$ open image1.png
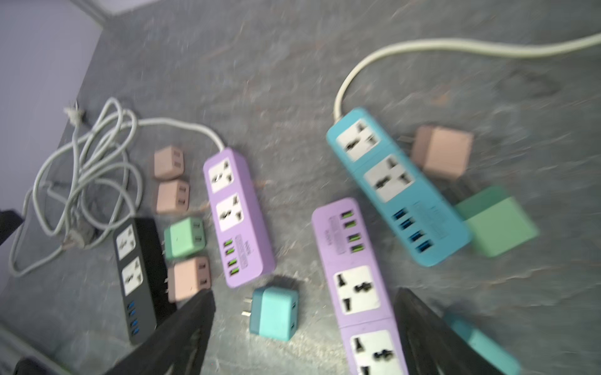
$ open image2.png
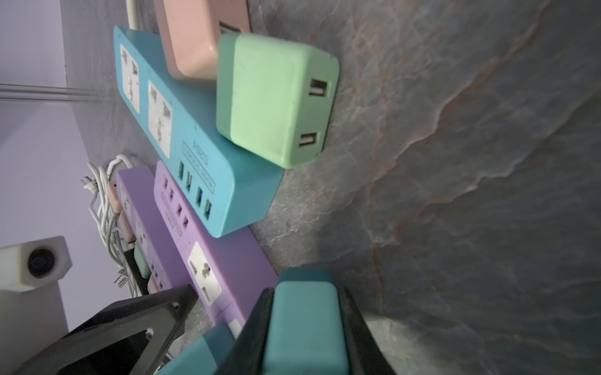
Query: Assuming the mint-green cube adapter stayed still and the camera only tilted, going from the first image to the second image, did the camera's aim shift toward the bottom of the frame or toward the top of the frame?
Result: toward the bottom of the frame
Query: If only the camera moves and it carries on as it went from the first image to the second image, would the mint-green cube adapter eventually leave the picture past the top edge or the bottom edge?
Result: the top edge
